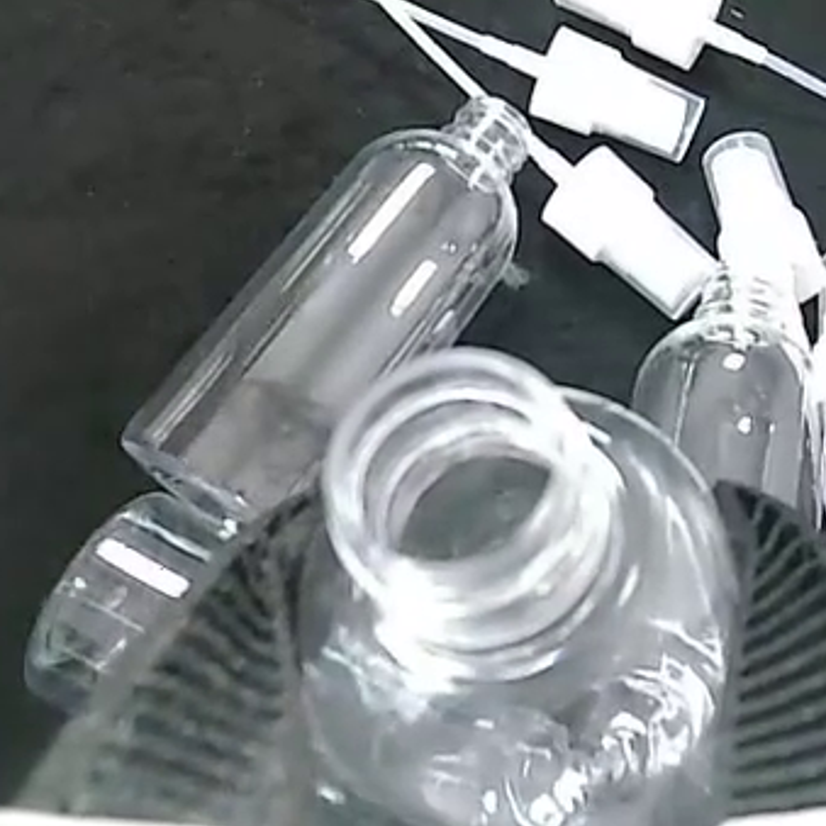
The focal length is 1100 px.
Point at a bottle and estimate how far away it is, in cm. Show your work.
Position in the image: (405, 247)
Opposite edges: (186, 501), (518, 116)
Apparent size = √((518 − 186)² + (501 − 116)²) = 508 px
True size ≈ 11.0 cm
Distance = focal length × true size ÷ apparent size = 1100 × 11.0 ÷ 508 = 23.8 cm
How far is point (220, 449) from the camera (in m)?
0.209
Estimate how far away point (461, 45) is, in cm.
27.8
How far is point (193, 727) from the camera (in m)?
0.091
